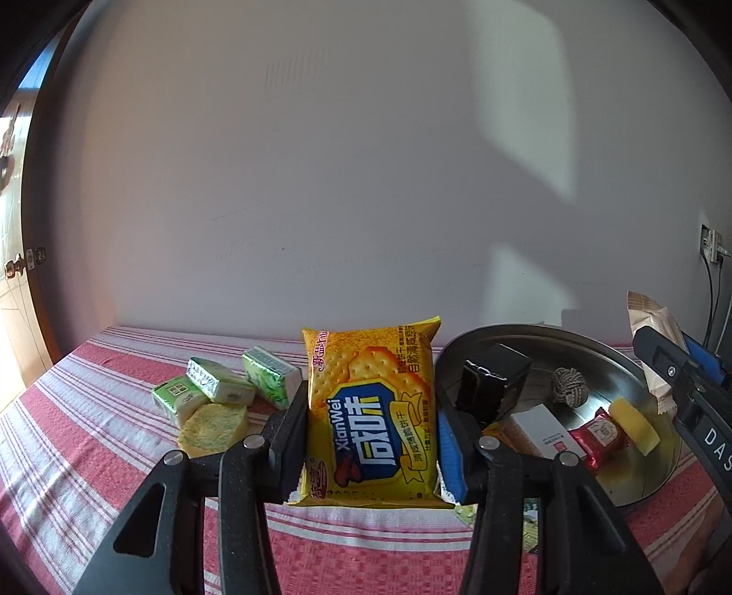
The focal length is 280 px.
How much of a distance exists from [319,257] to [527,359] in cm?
28.3

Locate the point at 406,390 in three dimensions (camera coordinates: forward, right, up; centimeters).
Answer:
(9.4, 1.4, -2.7)

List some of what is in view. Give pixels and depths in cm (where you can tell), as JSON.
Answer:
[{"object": "yellow wedge", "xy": [634, 424]}, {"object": "twine ball", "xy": [567, 387], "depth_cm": 23.7}, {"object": "black box", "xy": [492, 385], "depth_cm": 22.4}, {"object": "white carton", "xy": [545, 430], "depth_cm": 18.9}, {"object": "red sachet", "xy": [600, 433]}]

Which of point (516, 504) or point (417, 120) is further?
point (417, 120)

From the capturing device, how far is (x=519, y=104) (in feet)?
0.85

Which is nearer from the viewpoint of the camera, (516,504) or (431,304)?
(516,504)

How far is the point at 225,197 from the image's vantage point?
1.132 feet

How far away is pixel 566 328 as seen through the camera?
377mm

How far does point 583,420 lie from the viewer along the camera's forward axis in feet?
0.73

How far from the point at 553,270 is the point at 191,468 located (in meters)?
0.45

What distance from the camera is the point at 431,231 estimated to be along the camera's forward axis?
0.34 metres

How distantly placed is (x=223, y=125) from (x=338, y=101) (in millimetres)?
173

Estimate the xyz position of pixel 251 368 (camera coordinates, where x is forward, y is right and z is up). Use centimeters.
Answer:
(26.7, -11.8, -5.7)

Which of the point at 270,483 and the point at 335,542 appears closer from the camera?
the point at 270,483

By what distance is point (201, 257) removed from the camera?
1.258 ft

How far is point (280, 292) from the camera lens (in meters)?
0.39

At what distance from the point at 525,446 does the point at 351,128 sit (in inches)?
15.32

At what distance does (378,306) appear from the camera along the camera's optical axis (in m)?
0.39
